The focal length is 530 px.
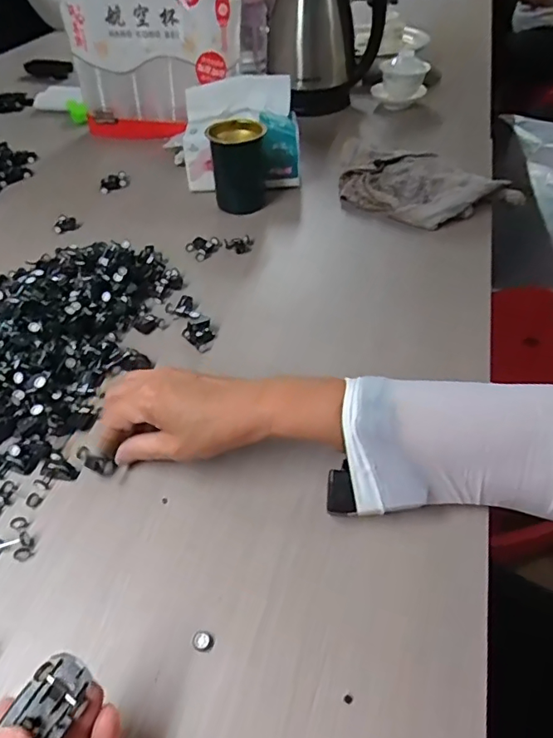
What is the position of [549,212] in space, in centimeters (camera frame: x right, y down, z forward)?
(52.7, -30.2, 101.6)

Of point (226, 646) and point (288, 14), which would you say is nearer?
point (226, 646)

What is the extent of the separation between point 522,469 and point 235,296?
1.210ft

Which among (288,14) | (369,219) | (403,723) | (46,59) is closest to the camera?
(403,723)

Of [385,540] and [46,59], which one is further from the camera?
[46,59]

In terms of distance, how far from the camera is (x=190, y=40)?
80.3 centimetres

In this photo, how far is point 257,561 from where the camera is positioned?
377mm

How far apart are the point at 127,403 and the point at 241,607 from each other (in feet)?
0.537

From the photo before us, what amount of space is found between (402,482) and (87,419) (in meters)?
0.270

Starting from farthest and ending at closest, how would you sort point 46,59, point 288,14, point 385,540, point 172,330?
point 46,59 → point 288,14 → point 172,330 → point 385,540

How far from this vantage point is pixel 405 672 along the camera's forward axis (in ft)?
1.129

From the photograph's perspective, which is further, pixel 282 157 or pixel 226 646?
pixel 282 157

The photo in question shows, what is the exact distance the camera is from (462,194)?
66.1 cm

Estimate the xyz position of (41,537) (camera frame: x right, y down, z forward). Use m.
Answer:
(-0.173, 0.123, 0.386)

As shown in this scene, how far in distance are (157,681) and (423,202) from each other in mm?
594

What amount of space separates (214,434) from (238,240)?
0.342 m

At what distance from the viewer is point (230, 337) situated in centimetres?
60.2

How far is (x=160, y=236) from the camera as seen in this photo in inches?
26.23

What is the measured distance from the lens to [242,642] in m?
0.349

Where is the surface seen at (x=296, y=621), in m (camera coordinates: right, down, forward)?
(0.013, 0.172, 0.359)

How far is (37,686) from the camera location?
0.268m

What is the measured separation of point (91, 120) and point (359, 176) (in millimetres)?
518

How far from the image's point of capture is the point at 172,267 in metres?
0.616
